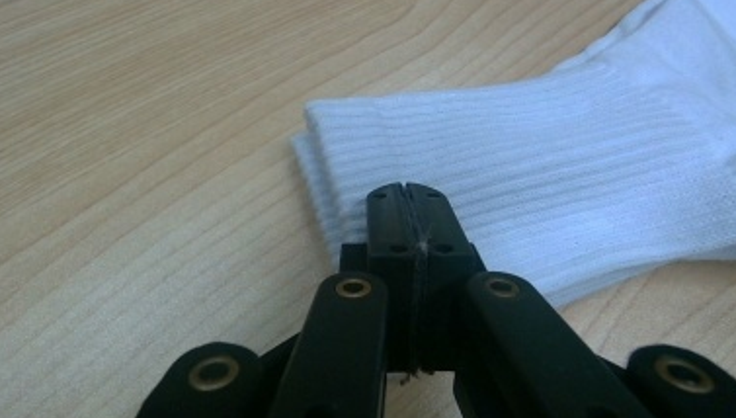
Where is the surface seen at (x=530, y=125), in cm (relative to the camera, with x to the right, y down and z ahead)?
(4.6, -2.4, 12.1)

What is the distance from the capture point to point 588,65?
0.472 feet

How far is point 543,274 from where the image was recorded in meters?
0.099

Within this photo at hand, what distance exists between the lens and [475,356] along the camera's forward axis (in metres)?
0.069

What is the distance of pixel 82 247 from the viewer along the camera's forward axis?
0.119 m

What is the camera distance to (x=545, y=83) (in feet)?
0.449

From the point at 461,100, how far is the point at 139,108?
0.343 feet

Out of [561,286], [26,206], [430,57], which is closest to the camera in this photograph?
[561,286]

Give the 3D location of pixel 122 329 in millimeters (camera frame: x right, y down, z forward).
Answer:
(-64, 31, 109)

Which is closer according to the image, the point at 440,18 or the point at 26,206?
the point at 26,206

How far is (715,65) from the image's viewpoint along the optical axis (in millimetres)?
141

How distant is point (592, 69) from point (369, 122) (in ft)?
0.276

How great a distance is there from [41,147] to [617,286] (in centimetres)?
17.2

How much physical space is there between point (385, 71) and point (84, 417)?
0.133 m

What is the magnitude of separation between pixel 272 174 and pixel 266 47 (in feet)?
0.175

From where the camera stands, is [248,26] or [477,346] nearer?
[477,346]

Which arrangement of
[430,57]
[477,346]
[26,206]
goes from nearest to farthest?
[477,346], [26,206], [430,57]

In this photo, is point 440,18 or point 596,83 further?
point 440,18

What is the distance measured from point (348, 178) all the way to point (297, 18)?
0.090 metres

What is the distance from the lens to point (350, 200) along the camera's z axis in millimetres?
99

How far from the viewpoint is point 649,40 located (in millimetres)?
150

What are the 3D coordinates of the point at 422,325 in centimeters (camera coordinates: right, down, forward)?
(1.0, 2.1, 7.8)

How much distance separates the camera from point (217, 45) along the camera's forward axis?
6.01 inches
